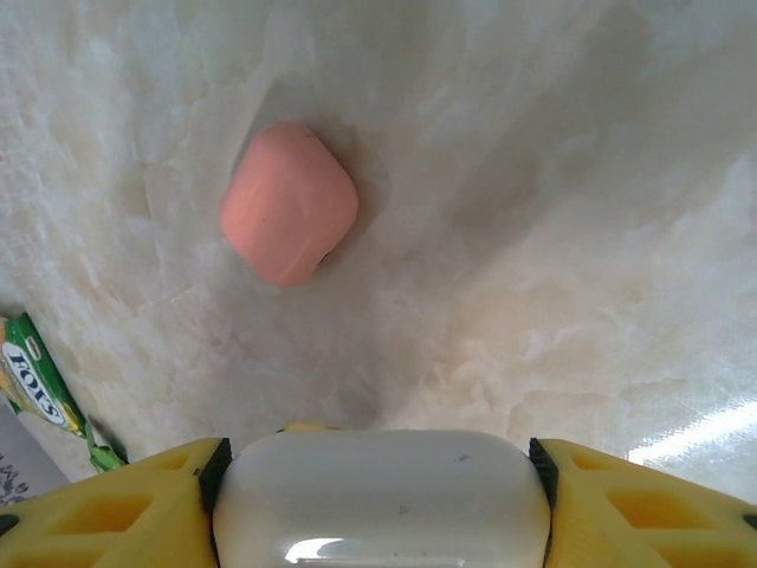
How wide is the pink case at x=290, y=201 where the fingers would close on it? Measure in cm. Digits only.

4.2

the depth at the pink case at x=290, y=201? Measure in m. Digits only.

0.152

